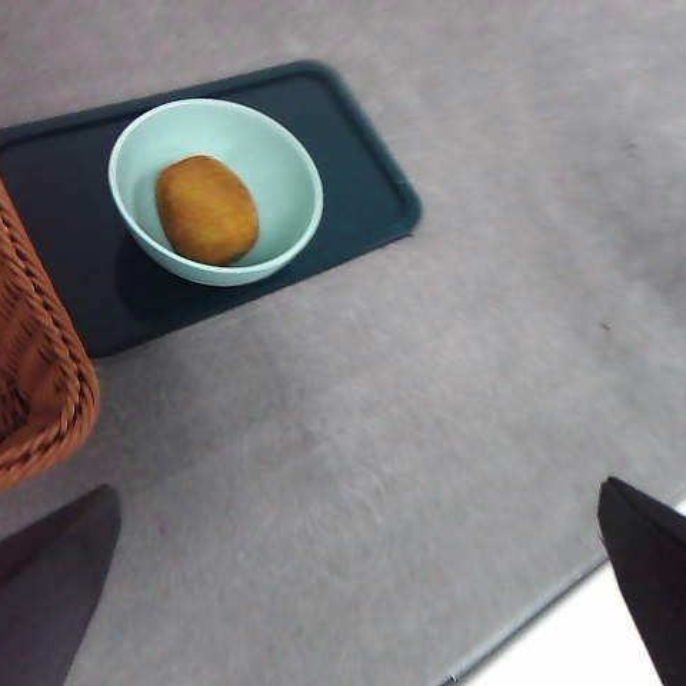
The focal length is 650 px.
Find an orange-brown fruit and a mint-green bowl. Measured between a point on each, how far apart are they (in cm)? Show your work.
Orange-brown fruit: at (206, 210), depth ≈ 38.5 cm
Mint-green bowl: at (283, 159), depth ≈ 42.3 cm
Offset across the image ≈ 5.8 cm
Depth offset = 42.3 − 38.5 = 3.8 cm
Straight-line distance = √(offset across the image² + depth offset²) = √(5.8² + 3.8²) = 6.9 cm
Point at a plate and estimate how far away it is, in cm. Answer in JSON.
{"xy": [359, 159], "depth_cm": 49.4}
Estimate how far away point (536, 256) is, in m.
0.513
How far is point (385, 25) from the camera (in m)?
0.566
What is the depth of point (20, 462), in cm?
29.0
